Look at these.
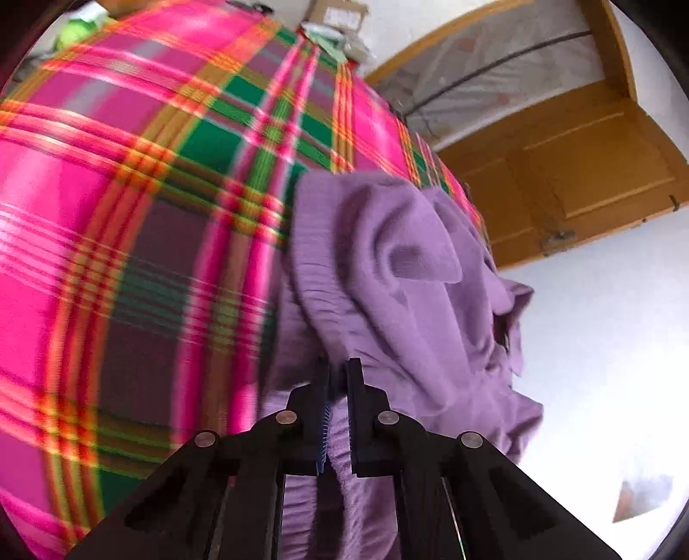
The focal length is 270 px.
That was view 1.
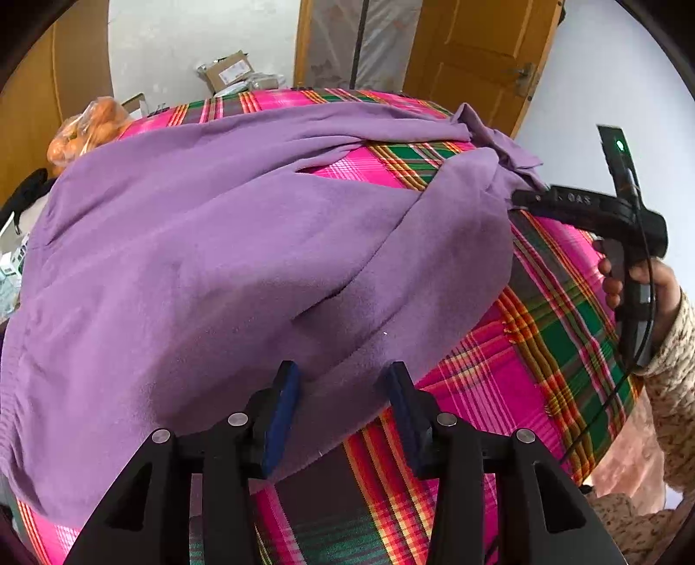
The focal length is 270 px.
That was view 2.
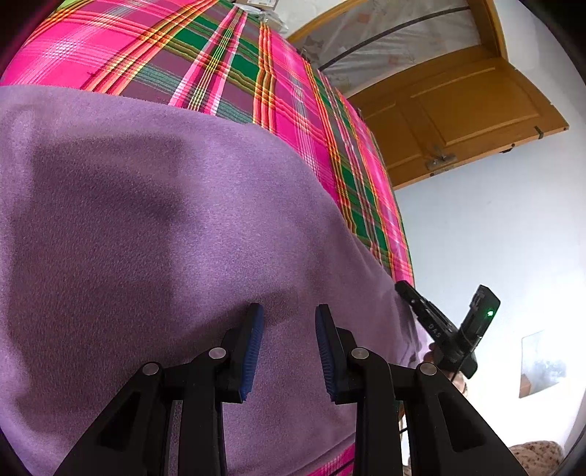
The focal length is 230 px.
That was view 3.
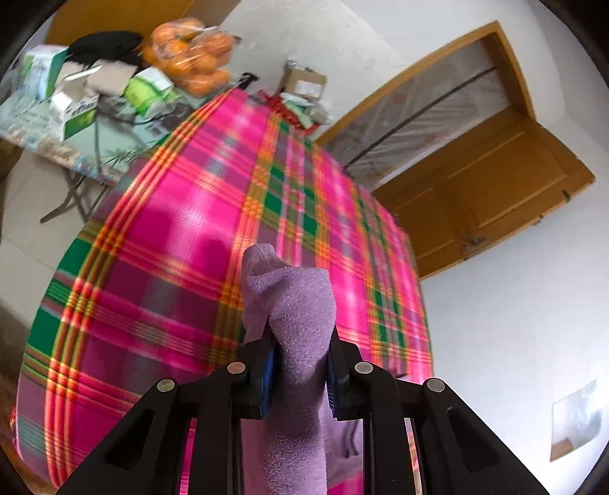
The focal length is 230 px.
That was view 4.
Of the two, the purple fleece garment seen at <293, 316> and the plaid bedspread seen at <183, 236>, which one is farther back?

the plaid bedspread

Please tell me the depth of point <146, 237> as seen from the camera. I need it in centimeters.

about 19.8cm

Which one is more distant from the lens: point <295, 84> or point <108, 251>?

point <295, 84>

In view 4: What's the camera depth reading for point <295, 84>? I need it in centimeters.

about 95.4cm

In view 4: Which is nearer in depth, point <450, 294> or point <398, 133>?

point <450, 294>

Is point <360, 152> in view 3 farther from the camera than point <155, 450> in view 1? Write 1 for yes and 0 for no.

1

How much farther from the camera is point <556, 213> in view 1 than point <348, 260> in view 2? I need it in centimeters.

72.6cm

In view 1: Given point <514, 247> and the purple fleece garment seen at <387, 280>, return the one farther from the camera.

point <514, 247>

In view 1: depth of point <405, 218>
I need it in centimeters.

about 16.4cm

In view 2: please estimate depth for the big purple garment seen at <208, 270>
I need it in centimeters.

about 13.8cm

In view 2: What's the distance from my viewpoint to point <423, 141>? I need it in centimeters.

about 32.4cm

